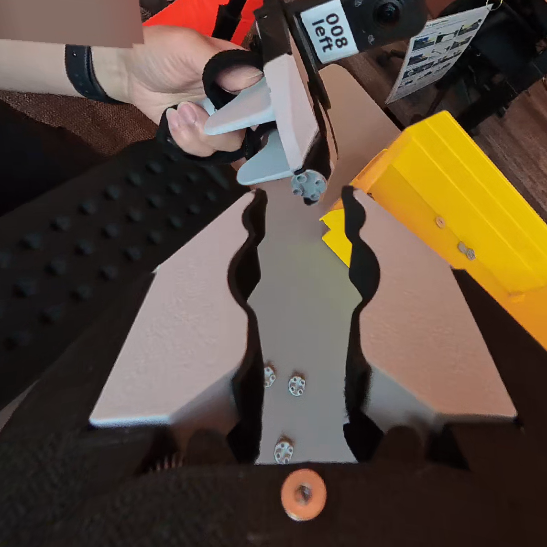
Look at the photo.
In this image, the depth of the surface at [29, 254] is roughly 27.5 cm.
The camera sees the surface at [43, 339] at a depth of 26.8 cm.
From where the picture was taken, the surface at [84, 106] is about 108.2 cm away.
The real-world distance between the surface at [336, 49] and the surface at [291, 495] is approximately 27.9 cm.
The segment joining the surface at [533, 136] and the surface at [84, 106] has a length of 273.0 cm.
The actual distance between the surface at [29, 254] and the surface at [43, 339] is close to 5.7 cm.
Seen from the camera, the surface at [336, 49] lies at a depth of 25.5 cm.
Comparing how far the surface at [291, 495] and the surface at [533, 136] are from the camera, the farther is the surface at [533, 136].
